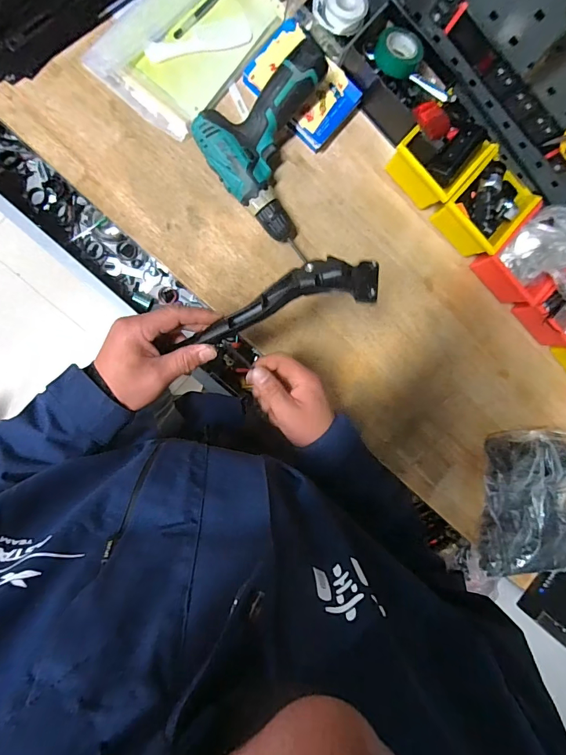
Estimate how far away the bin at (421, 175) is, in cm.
59.3
